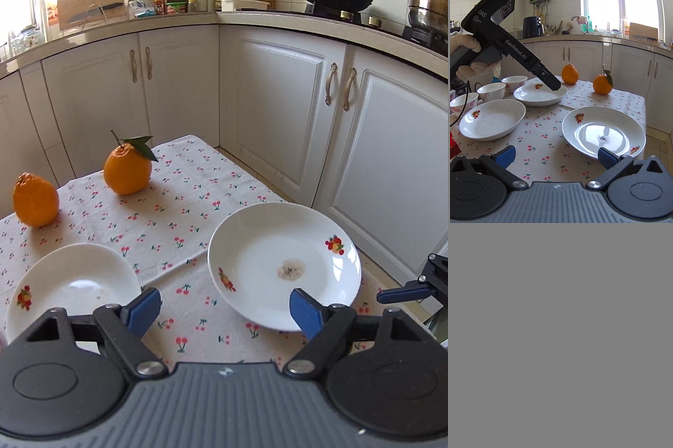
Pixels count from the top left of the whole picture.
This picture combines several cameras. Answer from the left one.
What's the camera depth reading for the white plate at (283, 265)? (in centimeters) Answer: About 30.8 centimeters from the camera.
From the camera, how far is pixel (366, 33)? (in centimeters) Answer: Close to 44.4 centimeters.
is pixel (383, 103) closer than 80 centimeters to the camera Answer: yes
How far is the white plate at (283, 265) located from pixel (261, 167)? (in centimeters) Answer: The distance is about 92.2 centimeters.
Can you tell me which is farther away, pixel (225, 351) or pixel (287, 268)? Answer: Pixel (287, 268) is the farther one.
